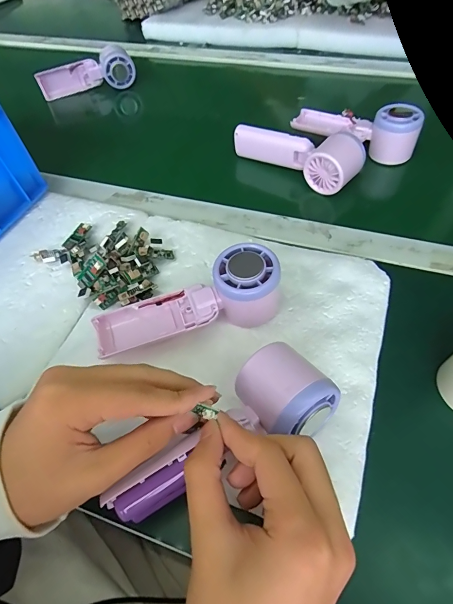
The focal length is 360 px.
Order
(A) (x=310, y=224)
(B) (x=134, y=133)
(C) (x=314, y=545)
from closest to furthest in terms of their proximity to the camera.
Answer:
(C) (x=314, y=545)
(A) (x=310, y=224)
(B) (x=134, y=133)

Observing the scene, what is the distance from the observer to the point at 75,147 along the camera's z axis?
73.5 cm

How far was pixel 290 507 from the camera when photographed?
0.537ft

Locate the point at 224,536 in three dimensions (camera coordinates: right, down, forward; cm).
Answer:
(-0.1, 11.3, 17.3)

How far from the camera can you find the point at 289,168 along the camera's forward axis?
0.469 meters

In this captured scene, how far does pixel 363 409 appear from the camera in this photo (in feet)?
0.914

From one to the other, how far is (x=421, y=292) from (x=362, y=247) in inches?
2.95

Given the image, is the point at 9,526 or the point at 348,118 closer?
the point at 9,526

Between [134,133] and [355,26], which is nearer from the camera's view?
[355,26]

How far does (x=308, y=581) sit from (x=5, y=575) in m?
0.202

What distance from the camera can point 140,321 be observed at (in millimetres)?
317

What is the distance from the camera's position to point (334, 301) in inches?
13.30

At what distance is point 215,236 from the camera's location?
1.291 feet

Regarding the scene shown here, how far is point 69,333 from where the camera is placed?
1.110ft

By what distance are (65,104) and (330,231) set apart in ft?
1.843

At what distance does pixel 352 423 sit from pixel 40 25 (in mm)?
1220

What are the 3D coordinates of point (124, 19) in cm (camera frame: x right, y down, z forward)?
(-23.8, -66.2, 83.6)

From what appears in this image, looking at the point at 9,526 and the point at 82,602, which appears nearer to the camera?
the point at 9,526

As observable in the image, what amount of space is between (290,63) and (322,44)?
2.97 inches

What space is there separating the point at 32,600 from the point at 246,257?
33.0 centimetres

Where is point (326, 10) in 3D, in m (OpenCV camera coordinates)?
(0.193, -0.564, 0.691)

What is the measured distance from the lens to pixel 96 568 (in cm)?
31.5

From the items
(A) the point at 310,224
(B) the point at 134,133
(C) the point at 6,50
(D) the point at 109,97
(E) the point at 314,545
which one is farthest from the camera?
(B) the point at 134,133
